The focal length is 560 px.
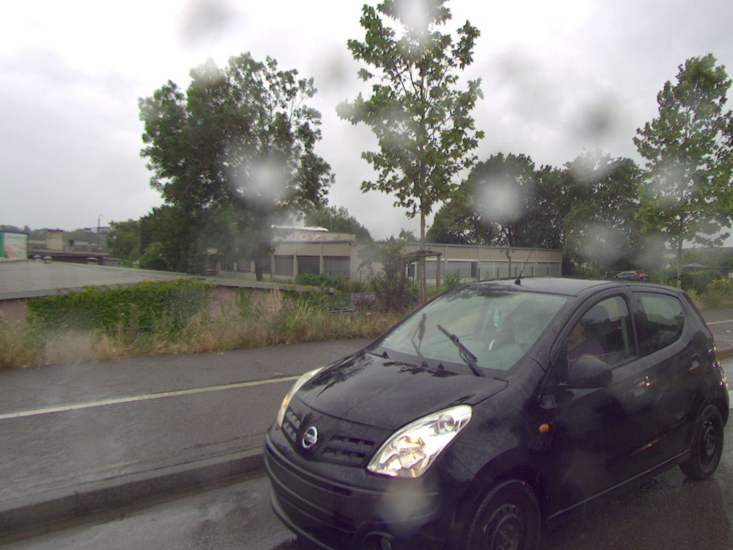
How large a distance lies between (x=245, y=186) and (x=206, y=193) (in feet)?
7.36

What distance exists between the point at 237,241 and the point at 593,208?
42451 millimetres

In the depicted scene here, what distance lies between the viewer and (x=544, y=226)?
69.4 meters

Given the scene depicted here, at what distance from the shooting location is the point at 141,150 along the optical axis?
110 ft

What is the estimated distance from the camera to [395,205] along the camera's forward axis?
13421 mm

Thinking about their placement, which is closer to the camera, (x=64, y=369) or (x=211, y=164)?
(x=64, y=369)

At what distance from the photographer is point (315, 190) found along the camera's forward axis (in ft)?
123

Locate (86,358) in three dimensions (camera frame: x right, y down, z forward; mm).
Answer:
(-3532, 1015, 7424)

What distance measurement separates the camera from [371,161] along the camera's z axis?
13.8 m

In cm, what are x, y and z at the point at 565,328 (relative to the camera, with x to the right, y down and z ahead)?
(134, 34, 369)

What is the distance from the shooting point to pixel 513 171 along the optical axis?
7112cm

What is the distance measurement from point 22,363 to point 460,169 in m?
9.24

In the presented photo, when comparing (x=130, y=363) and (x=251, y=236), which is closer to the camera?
(x=130, y=363)

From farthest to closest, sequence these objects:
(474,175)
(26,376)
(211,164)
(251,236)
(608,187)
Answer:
(474,175)
(608,187)
(251,236)
(211,164)
(26,376)

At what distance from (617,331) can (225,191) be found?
31599mm

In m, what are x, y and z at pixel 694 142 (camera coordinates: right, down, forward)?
(12.39, -4.83, 20.23)

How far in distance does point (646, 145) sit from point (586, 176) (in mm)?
44832

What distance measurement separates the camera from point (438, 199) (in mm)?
12229

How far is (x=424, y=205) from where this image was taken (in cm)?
1252

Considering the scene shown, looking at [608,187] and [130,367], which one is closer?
[130,367]

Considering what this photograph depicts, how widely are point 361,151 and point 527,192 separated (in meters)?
60.9

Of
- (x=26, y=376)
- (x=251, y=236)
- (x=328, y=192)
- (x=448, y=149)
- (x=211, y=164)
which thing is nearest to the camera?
(x=26, y=376)

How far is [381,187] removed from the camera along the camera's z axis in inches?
480
